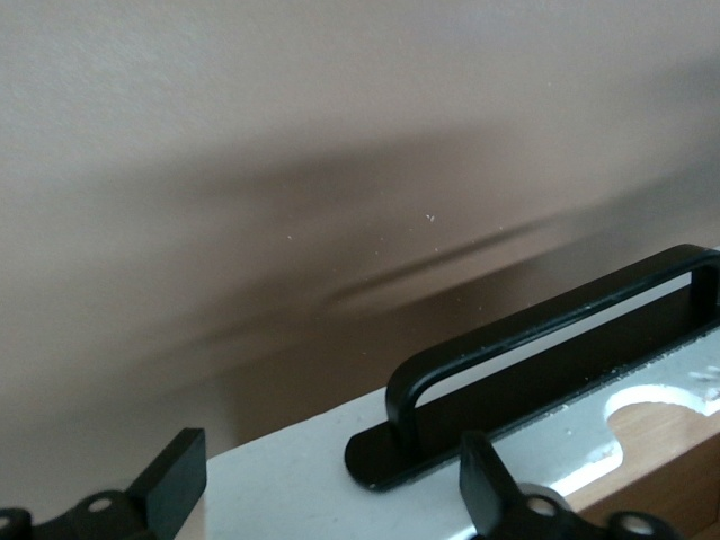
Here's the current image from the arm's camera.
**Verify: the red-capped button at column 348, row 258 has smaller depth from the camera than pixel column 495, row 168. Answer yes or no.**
Red-capped button not found.

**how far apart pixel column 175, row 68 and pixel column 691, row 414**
28.1 cm.

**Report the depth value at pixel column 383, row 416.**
18.1 cm.

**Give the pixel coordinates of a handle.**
column 535, row 320

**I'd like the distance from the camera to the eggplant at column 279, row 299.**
Not in frame.

